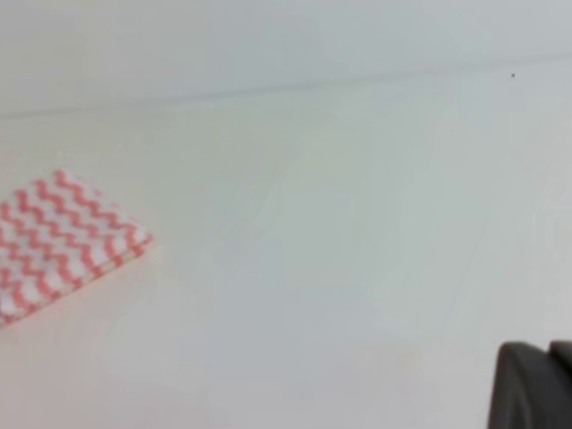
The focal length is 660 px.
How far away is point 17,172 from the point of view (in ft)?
1.612

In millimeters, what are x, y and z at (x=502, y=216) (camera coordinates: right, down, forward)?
(142, 1, 439)

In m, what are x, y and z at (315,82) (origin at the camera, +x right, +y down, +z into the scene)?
(0.027, -0.119, 0.596)

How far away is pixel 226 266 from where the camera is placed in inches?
16.03

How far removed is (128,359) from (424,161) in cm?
26.0

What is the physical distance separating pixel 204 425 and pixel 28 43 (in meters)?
0.375

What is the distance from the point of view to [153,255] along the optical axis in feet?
1.367

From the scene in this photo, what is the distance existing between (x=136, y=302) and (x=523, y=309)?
220 mm

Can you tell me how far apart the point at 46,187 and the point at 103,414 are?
203 millimetres

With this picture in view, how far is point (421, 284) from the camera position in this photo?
0.391m

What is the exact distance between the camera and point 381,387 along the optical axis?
13.14 inches

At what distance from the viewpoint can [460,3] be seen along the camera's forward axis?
567 mm

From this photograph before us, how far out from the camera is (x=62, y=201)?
0.457 m

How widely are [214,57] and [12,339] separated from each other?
1.001 feet

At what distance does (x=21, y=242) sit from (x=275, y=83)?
0.270 metres

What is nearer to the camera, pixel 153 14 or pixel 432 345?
pixel 432 345

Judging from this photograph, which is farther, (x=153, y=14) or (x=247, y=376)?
(x=153, y=14)

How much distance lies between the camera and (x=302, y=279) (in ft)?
1.303

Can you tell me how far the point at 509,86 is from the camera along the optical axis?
1.899 feet

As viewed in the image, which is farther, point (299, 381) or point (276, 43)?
point (276, 43)

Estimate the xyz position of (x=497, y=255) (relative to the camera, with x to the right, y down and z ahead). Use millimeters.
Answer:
(129, 25, 410)
